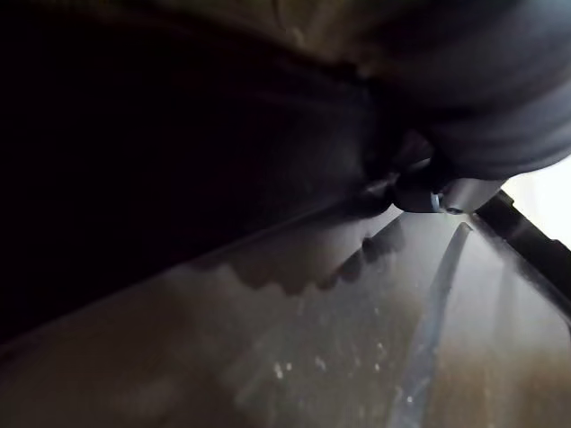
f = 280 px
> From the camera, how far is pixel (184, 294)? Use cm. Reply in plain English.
Measured from the camera, pixel (184, 294) is 6.8 centimeters away.
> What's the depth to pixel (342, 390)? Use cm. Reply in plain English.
The camera depth at pixel (342, 390) is 7.9 centimeters.
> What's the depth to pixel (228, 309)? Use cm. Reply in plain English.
The picture puts pixel (228, 309) at a depth of 7.2 centimeters.
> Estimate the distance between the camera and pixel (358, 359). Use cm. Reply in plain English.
The camera is separated from pixel (358, 359) by 8.8 centimeters.
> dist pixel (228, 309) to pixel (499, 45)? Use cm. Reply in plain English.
The real-world distance between pixel (228, 309) and pixel (499, 45) is approximately 11.4 centimeters.
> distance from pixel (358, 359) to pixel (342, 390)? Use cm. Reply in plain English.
From pixel (358, 359) to pixel (342, 390) it is 1.2 centimeters.
